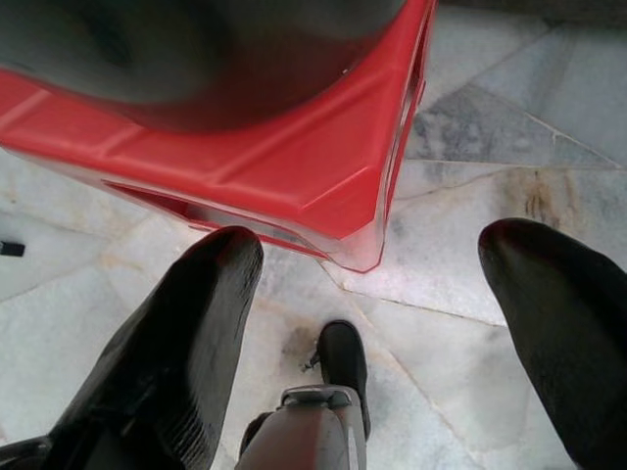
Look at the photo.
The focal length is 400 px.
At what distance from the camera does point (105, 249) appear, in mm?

698 millimeters.

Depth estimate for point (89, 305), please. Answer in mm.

699 millimeters.

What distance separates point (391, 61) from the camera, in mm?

205 millimeters.

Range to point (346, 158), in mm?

209 millimeters.

